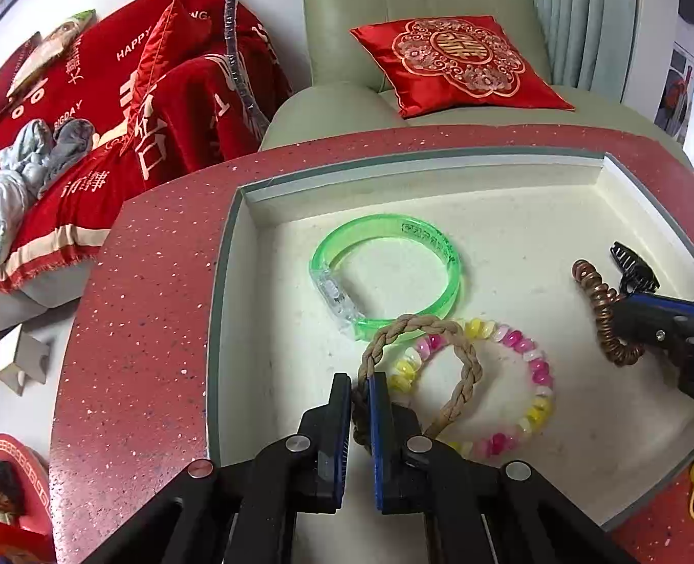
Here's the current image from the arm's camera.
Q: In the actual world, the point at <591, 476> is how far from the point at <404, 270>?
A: 0.142 m
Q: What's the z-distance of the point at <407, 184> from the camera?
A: 0.196 m
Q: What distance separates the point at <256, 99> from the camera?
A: 0.797 m
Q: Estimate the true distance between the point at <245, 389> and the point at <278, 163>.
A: 0.213 m
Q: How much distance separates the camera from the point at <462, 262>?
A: 0.166 m
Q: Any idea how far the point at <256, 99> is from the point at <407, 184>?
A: 0.829 m
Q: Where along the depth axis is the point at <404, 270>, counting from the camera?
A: 0.166 m
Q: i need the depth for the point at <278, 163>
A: 0.270 m
